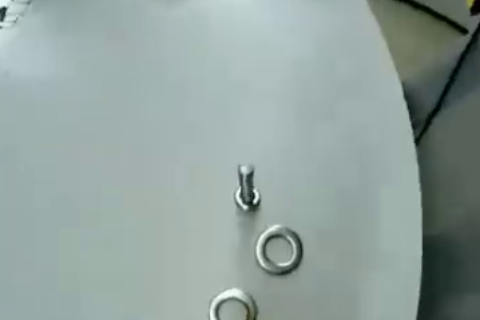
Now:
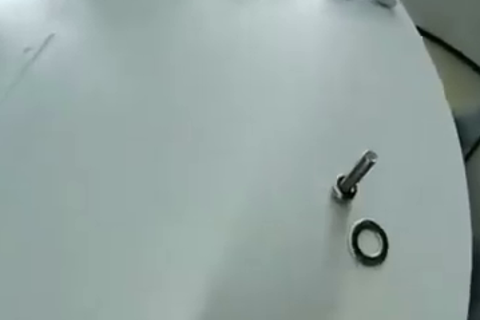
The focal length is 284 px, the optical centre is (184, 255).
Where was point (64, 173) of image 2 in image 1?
[18, 212]
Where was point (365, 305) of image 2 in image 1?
[277, 315]
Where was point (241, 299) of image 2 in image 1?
[152, 313]
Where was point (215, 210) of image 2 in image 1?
[129, 235]
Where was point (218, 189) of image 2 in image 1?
[131, 215]
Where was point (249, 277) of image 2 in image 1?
[158, 294]
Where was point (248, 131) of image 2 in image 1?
[159, 155]
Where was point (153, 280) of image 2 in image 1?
[83, 300]
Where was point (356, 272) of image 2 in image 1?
[265, 282]
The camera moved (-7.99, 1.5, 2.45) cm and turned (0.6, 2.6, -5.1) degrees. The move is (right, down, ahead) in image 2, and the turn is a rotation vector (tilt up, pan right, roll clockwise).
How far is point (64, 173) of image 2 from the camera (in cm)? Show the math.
In image 1: (18, 212)
Lens distortion: too large to triangulate
Depth: about 24.0 cm
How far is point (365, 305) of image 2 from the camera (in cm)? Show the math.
In image 1: (277, 315)
Lens distortion: too large to triangulate
Depth: about 17.9 cm
